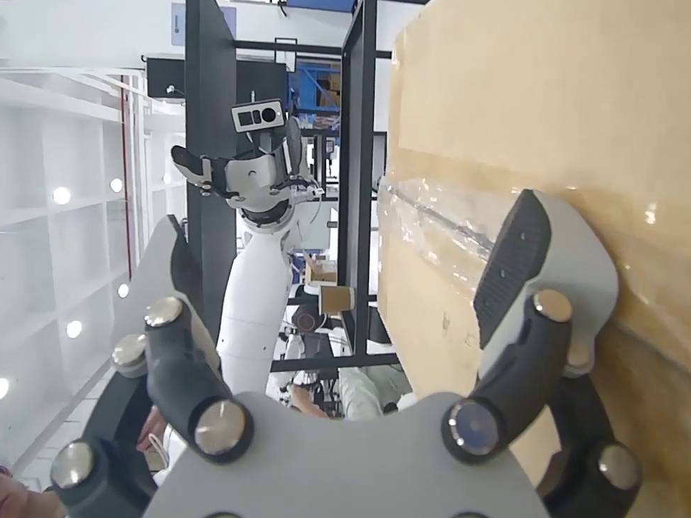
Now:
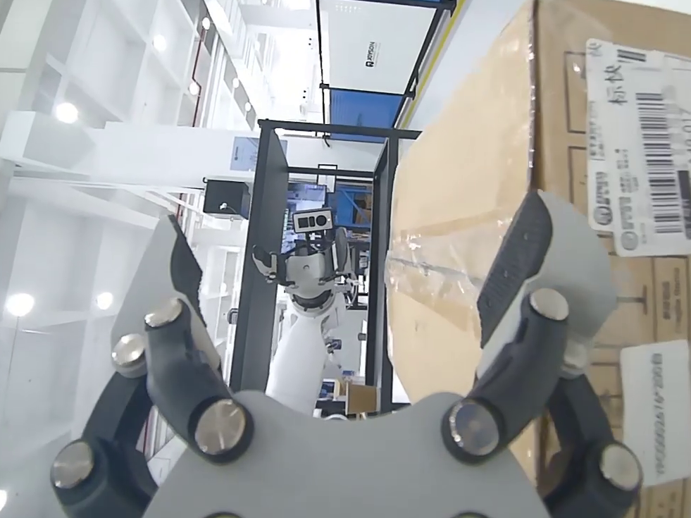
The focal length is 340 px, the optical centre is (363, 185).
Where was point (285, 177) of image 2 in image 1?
[231, 53]
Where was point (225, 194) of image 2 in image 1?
[169, 75]
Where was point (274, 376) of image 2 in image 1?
[231, 301]
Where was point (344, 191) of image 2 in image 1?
[306, 70]
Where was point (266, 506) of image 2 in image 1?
on the gripper
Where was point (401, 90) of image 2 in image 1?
out of view
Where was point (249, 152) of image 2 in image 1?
hidden
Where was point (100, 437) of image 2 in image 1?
on the gripper
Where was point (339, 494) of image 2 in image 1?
on the gripper
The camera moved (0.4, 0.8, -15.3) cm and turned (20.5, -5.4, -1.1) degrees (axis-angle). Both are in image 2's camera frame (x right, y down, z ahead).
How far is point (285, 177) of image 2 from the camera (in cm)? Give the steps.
Match in image 1: (231, 53)
Lens distortion: small
Corrected for the turn = (231, 53) rotated by (-20.5, 5.4, 1.1) degrees = (276, 181)
Shift in x = 276 - 285 = -9 px, too small to triangulate
Estimated depth ≈ 111.4 cm
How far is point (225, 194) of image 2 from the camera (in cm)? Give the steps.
Match in image 1: (169, 75)
Lens distortion: small
Corrected for the turn = (169, 75) rotated by (-20.5, 5.4, 1.1) degrees = (218, 199)
Shift in x = 218 - 225 = -7 px, too small to triangulate
Estimated depth ≈ 370.2 cm
